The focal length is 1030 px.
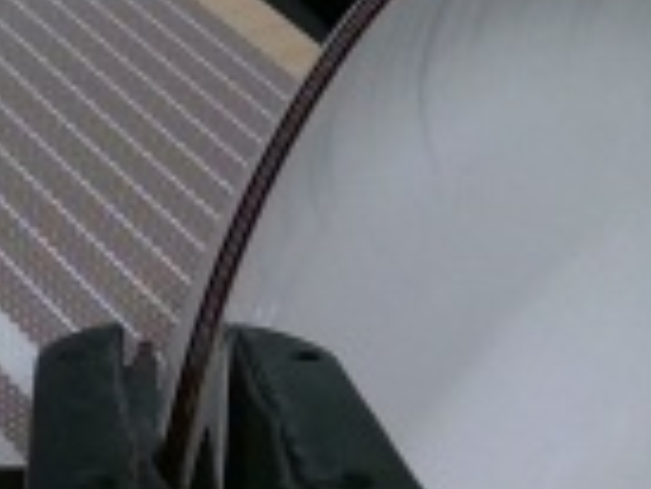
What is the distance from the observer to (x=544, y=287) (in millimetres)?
159

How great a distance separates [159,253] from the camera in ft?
0.92

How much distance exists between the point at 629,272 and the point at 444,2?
0.06 metres

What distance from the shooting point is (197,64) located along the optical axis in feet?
1.14

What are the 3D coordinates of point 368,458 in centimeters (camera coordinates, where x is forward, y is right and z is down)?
(8.1, 0.3, 1.7)

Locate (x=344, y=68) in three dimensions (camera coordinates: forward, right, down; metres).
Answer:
(0.116, 0.001, -0.019)

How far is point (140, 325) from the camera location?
0.850 ft

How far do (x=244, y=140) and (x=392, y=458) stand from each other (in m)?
0.25

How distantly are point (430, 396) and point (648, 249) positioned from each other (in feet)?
0.15

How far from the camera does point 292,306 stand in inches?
4.93

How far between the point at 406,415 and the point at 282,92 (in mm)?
226

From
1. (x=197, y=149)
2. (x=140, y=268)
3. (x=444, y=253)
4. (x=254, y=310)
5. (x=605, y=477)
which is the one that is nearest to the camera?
(x=254, y=310)

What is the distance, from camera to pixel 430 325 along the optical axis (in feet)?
0.47

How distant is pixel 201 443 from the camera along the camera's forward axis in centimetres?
9.7

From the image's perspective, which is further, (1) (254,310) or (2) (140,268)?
(2) (140,268)

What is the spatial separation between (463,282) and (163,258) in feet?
0.48

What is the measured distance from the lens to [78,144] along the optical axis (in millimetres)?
299

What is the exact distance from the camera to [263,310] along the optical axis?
121mm

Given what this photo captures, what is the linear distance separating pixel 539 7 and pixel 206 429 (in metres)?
0.07

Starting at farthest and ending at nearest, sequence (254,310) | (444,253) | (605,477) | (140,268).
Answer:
(140,268), (605,477), (444,253), (254,310)

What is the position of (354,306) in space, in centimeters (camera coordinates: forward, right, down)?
(13.3, 0.3, 0.8)

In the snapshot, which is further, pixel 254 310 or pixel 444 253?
pixel 444 253
